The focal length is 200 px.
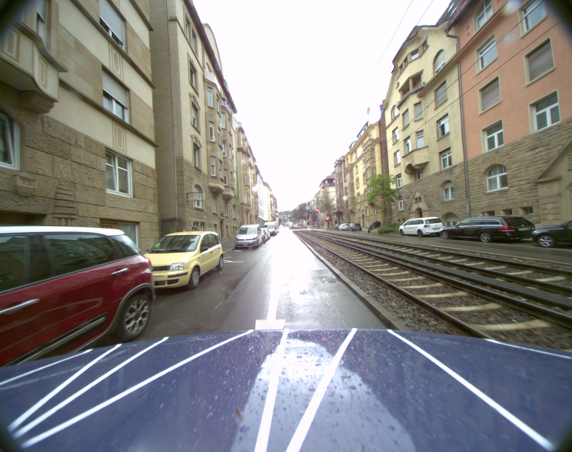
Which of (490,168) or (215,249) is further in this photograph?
(490,168)

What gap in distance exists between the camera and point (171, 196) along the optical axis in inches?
536

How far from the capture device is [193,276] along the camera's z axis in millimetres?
5243

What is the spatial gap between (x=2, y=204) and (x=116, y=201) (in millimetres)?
3287

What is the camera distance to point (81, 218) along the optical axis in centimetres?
674

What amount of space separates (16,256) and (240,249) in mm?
14033

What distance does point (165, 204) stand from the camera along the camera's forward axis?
1362 cm

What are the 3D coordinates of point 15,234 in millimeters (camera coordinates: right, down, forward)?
(-7291, 179, 5394)

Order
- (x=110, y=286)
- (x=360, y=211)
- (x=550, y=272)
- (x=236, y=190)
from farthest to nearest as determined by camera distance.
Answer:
(x=360, y=211)
(x=236, y=190)
(x=550, y=272)
(x=110, y=286)

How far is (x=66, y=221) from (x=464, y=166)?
26.1 m

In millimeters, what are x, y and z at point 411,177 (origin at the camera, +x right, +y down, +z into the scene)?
(15871, -6481, 25648)

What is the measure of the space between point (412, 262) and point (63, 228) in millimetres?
11701

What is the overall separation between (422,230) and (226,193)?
19.1m

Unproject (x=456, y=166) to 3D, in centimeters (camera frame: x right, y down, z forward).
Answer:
(1572, -574, 1870)

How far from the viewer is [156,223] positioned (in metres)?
10.5

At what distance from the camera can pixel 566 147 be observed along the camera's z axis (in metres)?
11.2

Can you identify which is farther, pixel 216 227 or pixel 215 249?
pixel 216 227

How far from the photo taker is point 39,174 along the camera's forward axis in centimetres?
562

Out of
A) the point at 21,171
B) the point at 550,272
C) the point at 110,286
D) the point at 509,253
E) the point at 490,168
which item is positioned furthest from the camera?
the point at 490,168

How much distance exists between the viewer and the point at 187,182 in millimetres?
14059

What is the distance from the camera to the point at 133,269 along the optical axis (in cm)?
311

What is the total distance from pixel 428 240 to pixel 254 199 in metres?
34.3
